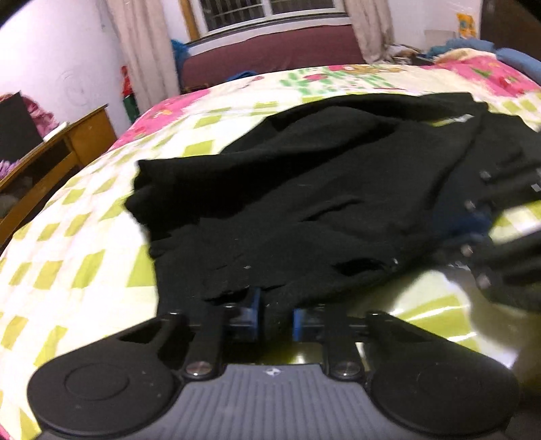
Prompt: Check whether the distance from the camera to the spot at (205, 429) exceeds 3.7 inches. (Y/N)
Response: N

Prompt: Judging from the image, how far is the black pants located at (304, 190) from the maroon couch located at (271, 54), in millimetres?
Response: I'd say 2012 millimetres.

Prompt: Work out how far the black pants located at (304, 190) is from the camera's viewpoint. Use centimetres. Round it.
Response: Estimated at 23 centimetres.

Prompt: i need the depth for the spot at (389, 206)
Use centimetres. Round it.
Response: Around 19 centimetres.

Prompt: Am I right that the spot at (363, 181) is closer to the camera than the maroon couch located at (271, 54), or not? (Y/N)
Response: Y

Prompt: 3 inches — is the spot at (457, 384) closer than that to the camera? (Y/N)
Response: Y

